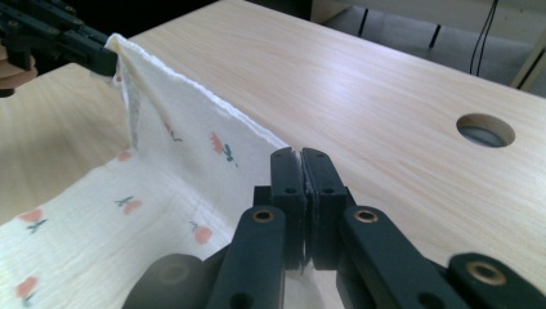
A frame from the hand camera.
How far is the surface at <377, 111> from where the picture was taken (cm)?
31
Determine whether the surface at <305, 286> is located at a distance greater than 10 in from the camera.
no
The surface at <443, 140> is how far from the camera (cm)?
27
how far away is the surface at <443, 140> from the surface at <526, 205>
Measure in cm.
8
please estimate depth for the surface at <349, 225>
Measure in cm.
7
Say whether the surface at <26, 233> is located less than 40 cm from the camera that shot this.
yes
